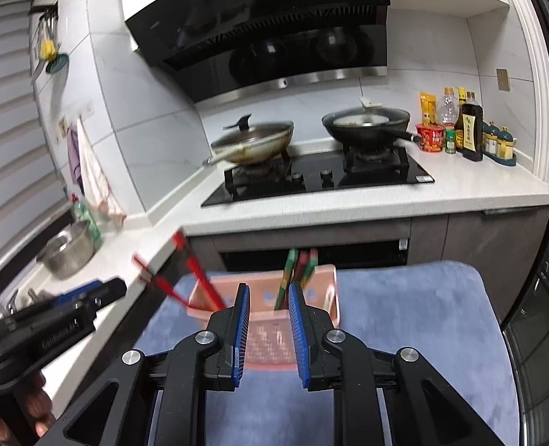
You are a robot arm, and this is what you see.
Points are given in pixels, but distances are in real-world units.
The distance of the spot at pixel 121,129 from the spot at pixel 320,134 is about 84 cm.
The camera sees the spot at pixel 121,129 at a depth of 64 cm.
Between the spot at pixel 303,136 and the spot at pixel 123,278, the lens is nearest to the spot at pixel 123,278.
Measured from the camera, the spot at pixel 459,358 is 24 cm away.
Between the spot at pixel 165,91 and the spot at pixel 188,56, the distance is 18 cm.
